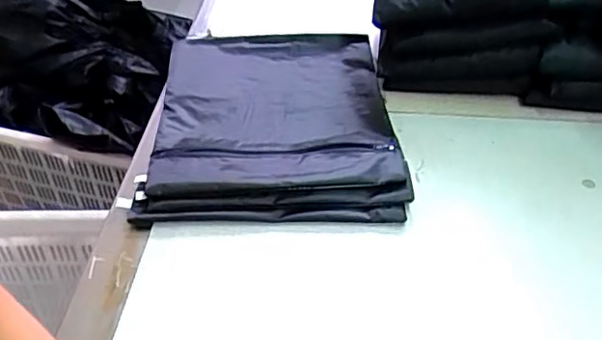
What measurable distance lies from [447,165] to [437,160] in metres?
0.012

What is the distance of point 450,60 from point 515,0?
10.5 cm

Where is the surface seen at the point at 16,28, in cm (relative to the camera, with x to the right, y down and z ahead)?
(-69.9, -34.8, 145.4)

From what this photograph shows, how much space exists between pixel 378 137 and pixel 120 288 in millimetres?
324

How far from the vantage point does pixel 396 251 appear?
22.72 inches

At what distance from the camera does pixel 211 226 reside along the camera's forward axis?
580 millimetres

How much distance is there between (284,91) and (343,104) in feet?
0.259

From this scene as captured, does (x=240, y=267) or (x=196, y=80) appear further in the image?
(x=196, y=80)

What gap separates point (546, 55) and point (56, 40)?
120.4 centimetres

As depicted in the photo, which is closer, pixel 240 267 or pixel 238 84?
pixel 240 267

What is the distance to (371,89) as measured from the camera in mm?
758

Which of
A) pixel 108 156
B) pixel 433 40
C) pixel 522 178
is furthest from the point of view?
pixel 108 156

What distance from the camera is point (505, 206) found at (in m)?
0.617

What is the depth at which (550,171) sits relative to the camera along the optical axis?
25.62 inches

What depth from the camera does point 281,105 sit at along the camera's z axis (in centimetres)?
73.6

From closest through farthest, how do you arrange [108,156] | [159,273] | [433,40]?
[159,273]
[433,40]
[108,156]

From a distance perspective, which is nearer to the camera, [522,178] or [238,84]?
[522,178]

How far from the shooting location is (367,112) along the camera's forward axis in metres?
0.725

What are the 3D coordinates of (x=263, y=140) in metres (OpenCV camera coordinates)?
(-0.042, -0.033, 0.672)

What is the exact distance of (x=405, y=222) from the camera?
1.934ft

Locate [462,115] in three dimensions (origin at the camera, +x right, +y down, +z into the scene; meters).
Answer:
(0.202, -0.068, 0.739)

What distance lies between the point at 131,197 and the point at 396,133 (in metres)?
0.305

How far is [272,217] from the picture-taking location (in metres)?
0.590
